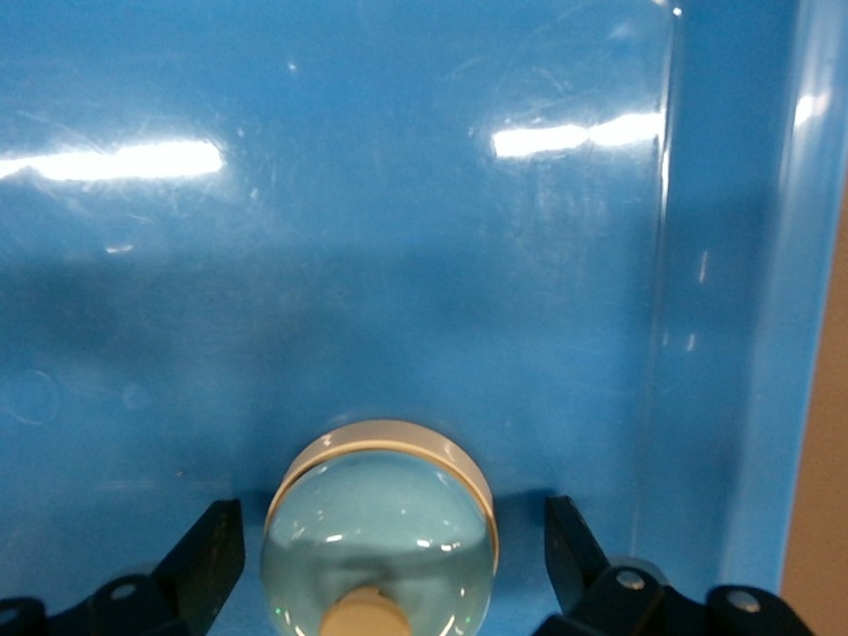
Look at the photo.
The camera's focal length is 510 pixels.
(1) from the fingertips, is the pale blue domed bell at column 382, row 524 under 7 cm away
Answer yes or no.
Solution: Yes
